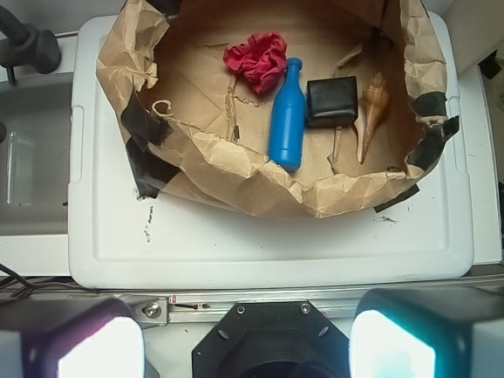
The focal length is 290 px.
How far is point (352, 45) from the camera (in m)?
0.293
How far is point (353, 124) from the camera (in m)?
0.286
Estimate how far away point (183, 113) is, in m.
0.295
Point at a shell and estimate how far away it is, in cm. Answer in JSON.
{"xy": [369, 100], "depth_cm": 27.5}
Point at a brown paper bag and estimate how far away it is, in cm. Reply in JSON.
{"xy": [348, 35], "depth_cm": 29.4}
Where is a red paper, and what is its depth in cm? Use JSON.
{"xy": [261, 60], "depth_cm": 27.8}
